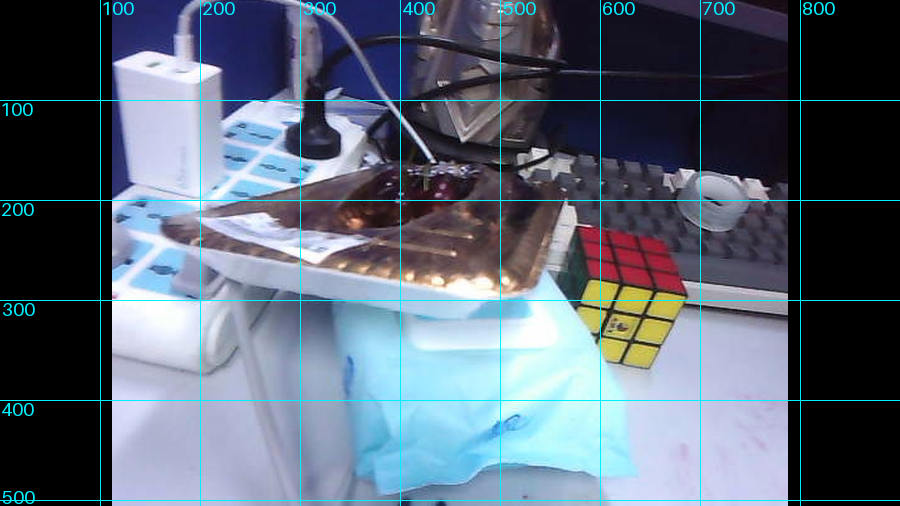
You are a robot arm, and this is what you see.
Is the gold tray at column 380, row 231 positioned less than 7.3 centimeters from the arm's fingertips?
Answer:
no
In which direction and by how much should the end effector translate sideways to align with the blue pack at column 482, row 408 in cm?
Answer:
right: 1.0
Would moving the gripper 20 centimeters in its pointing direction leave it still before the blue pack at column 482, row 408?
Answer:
no
